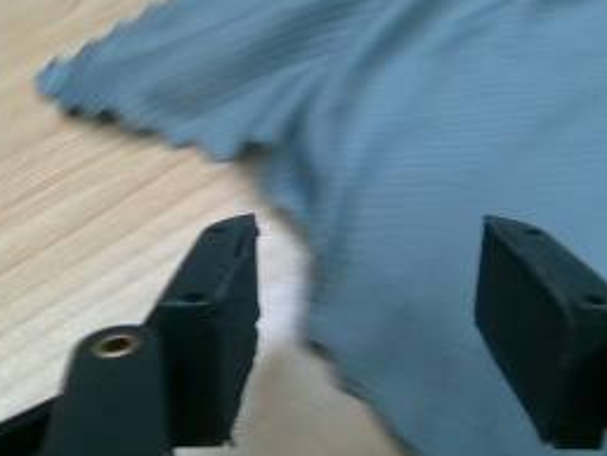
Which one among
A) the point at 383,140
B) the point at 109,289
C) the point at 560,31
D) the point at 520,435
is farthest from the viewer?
the point at 560,31

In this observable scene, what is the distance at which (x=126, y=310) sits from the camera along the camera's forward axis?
12.4cm

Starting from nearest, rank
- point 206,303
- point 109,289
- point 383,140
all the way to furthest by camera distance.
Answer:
point 206,303
point 109,289
point 383,140

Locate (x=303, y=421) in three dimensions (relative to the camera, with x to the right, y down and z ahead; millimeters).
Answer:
(0, 41, 108)

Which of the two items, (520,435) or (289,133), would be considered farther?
(289,133)

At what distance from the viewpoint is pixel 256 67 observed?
0.549 feet

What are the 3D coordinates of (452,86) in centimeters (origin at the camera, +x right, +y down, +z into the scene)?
(4.7, -4.4, 15.9)

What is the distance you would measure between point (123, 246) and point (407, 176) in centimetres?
7.8

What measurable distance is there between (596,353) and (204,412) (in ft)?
0.18

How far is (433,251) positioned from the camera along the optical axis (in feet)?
0.42

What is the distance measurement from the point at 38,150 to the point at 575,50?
0.17 meters

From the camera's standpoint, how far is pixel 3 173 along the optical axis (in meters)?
0.15

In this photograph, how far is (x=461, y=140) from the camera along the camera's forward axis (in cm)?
14.7

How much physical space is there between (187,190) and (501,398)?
0.09m

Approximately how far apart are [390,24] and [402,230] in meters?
0.08

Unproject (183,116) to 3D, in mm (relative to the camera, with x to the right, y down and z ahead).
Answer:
(-36, -34, 157)

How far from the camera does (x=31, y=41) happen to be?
0.18m

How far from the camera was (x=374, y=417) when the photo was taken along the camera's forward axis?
108mm

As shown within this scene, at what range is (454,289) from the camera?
0.400ft

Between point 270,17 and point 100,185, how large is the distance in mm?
79

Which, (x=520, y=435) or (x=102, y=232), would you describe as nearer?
(x=520, y=435)

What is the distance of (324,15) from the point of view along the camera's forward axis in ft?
0.56

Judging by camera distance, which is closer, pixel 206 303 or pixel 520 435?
pixel 206 303
